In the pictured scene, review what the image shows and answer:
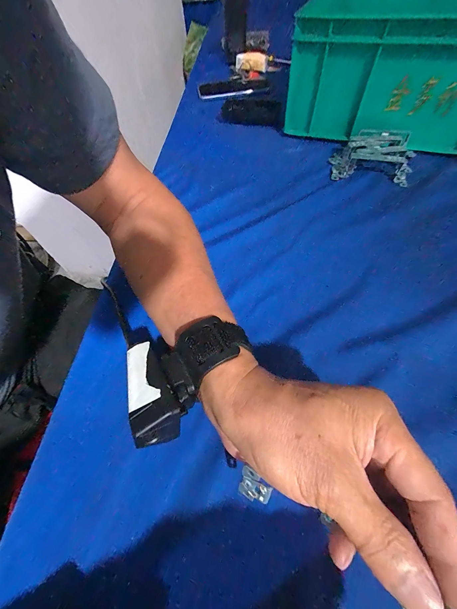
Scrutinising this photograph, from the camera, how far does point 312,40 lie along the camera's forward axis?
33.8 cm

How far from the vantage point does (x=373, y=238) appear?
0.454 meters

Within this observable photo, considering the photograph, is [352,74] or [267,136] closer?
[352,74]

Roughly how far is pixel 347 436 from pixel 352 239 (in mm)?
436

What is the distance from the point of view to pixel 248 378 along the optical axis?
15.4 cm

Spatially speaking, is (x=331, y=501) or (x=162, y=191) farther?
(x=162, y=191)

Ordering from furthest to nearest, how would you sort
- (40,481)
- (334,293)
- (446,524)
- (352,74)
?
(334,293) > (352,74) > (40,481) > (446,524)

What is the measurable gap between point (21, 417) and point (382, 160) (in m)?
0.619

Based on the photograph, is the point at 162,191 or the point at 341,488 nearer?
the point at 341,488

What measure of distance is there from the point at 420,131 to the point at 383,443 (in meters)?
0.511

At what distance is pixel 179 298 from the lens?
0.197 metres

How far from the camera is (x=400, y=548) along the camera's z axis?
0.359 feet

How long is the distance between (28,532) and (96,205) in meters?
0.262

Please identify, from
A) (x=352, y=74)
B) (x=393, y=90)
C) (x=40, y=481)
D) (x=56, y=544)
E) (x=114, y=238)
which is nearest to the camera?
(x=56, y=544)

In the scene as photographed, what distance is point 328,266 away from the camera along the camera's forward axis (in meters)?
0.541

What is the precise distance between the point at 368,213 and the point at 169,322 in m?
0.397

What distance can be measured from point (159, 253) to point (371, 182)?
33.9 centimetres

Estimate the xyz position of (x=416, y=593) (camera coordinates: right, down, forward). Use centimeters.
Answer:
(7.9, 12.2, 10.4)

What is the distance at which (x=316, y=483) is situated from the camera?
0.115 m

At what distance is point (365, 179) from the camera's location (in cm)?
36.7

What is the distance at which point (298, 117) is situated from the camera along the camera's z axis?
1.522 feet

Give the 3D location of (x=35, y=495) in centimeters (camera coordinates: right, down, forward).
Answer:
(-14.6, 14.5, 18.7)

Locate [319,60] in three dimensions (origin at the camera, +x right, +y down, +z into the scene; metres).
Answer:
(0.129, -0.346, 0.349)
